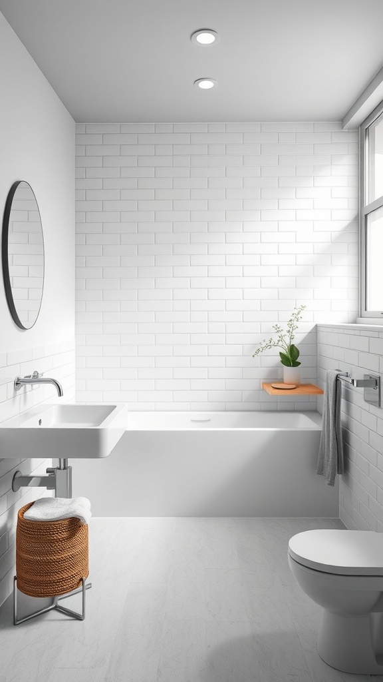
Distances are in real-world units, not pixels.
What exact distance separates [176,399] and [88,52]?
260cm

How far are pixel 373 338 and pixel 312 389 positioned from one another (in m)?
1.18

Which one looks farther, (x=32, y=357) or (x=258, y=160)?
(x=258, y=160)

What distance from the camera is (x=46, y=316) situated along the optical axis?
11.7 ft

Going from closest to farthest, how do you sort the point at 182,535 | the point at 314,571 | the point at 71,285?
the point at 314,571 < the point at 182,535 < the point at 71,285

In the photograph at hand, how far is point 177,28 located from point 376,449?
8.60 ft

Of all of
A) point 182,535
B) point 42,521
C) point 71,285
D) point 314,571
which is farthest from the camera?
point 71,285

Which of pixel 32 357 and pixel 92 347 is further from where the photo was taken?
pixel 92 347

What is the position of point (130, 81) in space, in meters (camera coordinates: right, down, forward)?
(-0.42, -1.77, 3.54)

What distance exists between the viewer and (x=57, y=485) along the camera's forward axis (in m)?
2.82

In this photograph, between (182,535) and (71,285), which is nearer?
(182,535)

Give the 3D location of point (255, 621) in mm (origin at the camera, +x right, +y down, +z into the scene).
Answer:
(307, 1350, 2496)

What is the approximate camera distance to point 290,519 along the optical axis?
369 cm

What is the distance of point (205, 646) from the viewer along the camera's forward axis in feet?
7.59

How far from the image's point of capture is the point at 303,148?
14.1 ft

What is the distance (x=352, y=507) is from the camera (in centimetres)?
341

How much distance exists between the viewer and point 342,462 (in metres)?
3.47

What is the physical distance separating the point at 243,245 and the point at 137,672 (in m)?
3.13

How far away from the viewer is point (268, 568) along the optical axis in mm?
3020

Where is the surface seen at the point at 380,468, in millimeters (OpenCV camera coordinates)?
(1060, 713, 2896)

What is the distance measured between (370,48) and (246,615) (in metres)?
3.24

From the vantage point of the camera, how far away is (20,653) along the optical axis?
7.45ft

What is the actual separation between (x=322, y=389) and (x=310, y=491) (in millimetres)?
805
